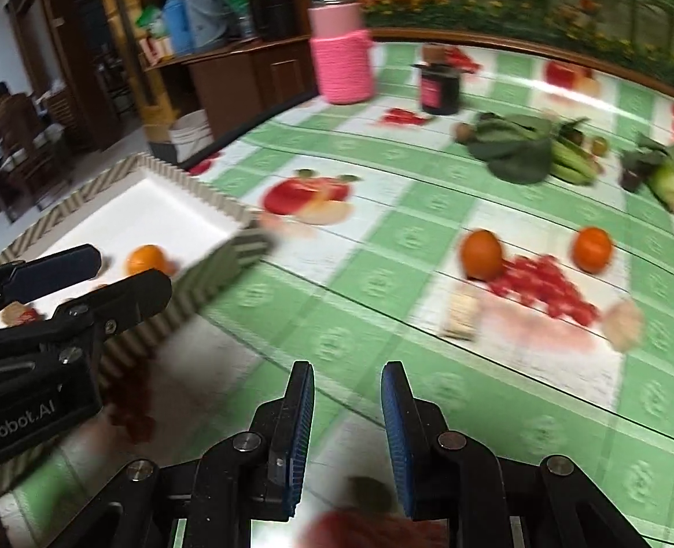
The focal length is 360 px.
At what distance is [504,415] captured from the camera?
15.4 centimetres

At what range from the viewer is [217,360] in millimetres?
199

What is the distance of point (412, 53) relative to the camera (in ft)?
1.67

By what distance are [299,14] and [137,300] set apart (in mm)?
1473

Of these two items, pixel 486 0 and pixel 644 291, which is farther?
pixel 486 0

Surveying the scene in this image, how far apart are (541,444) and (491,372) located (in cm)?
4.8

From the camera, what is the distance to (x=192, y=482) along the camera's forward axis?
67mm

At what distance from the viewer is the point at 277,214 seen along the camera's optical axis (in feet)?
0.96

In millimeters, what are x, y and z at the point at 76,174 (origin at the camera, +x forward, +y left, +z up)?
(2646, 2482, 967)

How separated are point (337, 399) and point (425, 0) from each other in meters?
1.32

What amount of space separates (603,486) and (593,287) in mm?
133

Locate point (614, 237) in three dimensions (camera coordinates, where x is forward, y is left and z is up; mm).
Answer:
(225, -226, 32)

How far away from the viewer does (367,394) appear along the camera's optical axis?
175mm

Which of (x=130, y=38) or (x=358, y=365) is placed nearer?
(x=358, y=365)

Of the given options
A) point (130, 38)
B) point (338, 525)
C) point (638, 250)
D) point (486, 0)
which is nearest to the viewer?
point (338, 525)

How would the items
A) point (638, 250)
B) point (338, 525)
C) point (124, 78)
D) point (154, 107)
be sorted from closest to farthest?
1. point (338, 525)
2. point (638, 250)
3. point (154, 107)
4. point (124, 78)

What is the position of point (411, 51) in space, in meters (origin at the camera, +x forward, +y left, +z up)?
(0.508, -0.123, 0.376)

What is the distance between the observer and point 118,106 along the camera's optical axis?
3.35 meters

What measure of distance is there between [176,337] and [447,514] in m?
0.20

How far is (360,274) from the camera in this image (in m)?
0.23

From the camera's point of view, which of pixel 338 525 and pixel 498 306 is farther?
pixel 498 306

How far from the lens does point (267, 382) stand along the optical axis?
0.610ft

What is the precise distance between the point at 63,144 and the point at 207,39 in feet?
7.59
